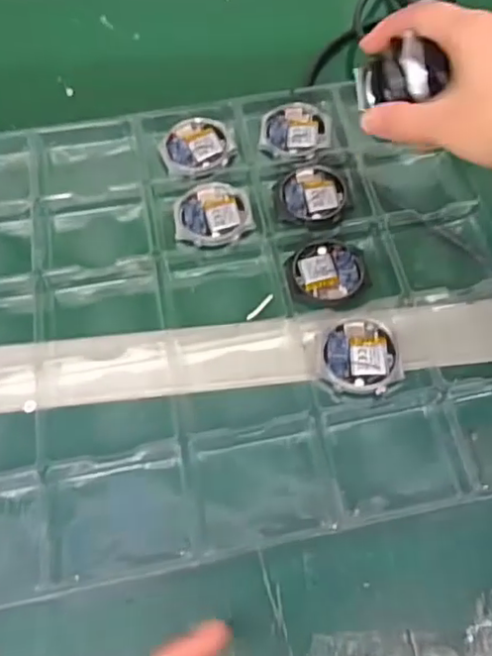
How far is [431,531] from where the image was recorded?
0.318 metres

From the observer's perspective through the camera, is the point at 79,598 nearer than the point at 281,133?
Yes

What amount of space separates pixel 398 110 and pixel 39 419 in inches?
10.05

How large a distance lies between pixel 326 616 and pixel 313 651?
16mm

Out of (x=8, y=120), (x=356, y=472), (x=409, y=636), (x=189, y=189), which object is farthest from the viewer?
(x=8, y=120)

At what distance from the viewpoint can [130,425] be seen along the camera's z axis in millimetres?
346

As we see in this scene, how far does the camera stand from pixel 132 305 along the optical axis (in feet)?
1.257

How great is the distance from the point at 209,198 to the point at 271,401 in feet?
0.477

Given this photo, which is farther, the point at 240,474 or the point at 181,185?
the point at 181,185

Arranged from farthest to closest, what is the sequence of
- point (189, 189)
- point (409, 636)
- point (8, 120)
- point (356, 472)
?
point (8, 120), point (189, 189), point (356, 472), point (409, 636)

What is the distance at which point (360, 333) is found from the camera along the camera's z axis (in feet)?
1.173

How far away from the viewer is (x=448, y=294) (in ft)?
1.187

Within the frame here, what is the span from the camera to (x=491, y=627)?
298 millimetres

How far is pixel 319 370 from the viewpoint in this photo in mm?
350

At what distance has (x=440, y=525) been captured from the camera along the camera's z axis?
31.8 centimetres

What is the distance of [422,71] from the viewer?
0.309 m

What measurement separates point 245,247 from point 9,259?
15.1 centimetres

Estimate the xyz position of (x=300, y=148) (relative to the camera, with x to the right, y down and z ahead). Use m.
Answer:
(0.039, -0.126, 0.423)

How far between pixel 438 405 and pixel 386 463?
0.146 ft

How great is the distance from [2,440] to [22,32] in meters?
0.515

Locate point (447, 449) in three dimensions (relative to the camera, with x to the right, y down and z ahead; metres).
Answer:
(0.113, 0.067, 0.335)

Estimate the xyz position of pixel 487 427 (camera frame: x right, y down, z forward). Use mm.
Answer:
(142, 58, 350)

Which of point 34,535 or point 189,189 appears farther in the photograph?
point 189,189
